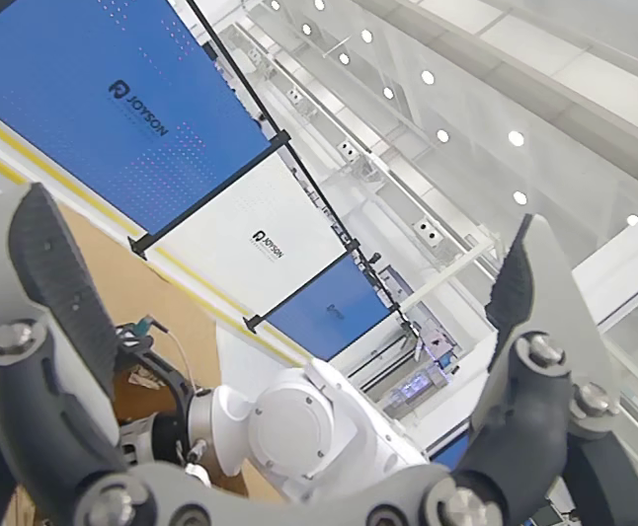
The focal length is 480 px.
1. How far off is the spot at 212,92 from whoever took this picture? Round it. Tell me briefly.
The spot at 212,92 lies at roughly 2.4 metres from the camera.
2. How far off is the spot at 286,417 from whoever took this picture? Round it. Tell me briefly.
The spot at 286,417 lies at roughly 0.4 metres from the camera.
3. How far off is the spot at 56,147 from whoever took this picture? Round it. Tell me briefly.
The spot at 56,147 lies at roughly 2.2 metres from the camera.
4. How far off is the spot at 237,172 from whoever took this picture? Round it. Tell me briefly.
The spot at 237,172 lies at roughly 2.8 metres from the camera.
5. How far off is the spot at 324,63 from whoever took this picture? Round it. Tell me briefly.
The spot at 324,63 lies at roughly 10.3 metres from the camera.
6. How far off is the spot at 561,205 from whoever took this picture? Round it. Tell me briefly.
The spot at 561,205 lies at roughly 9.1 metres from the camera.
7. depth of the spot at 507,83
Round it. Tell me briefly.
The distance from the camera to the spot at 507,83 is 8.6 metres.
